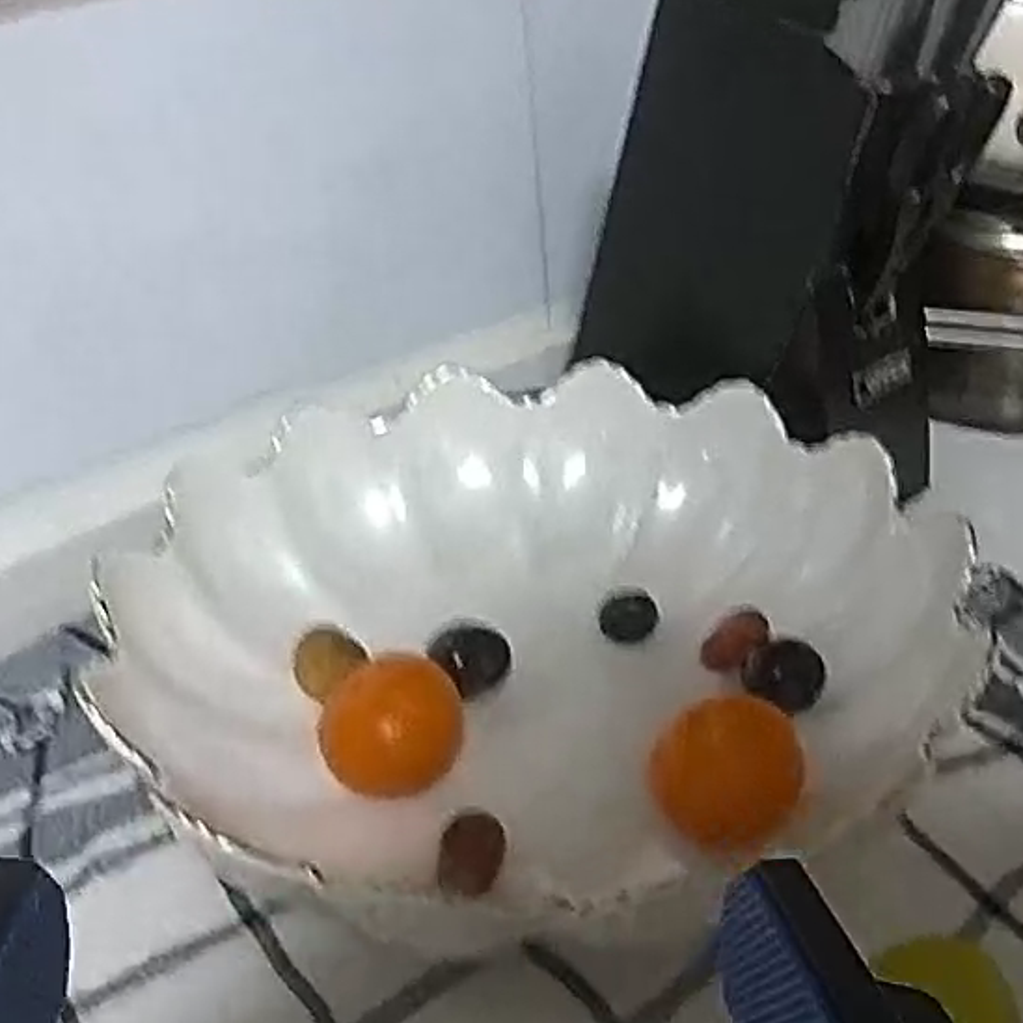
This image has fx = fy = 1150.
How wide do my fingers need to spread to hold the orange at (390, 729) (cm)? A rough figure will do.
4 cm
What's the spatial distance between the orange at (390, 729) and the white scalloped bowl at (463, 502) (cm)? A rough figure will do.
15 cm
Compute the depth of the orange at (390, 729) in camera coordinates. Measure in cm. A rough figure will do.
34 cm
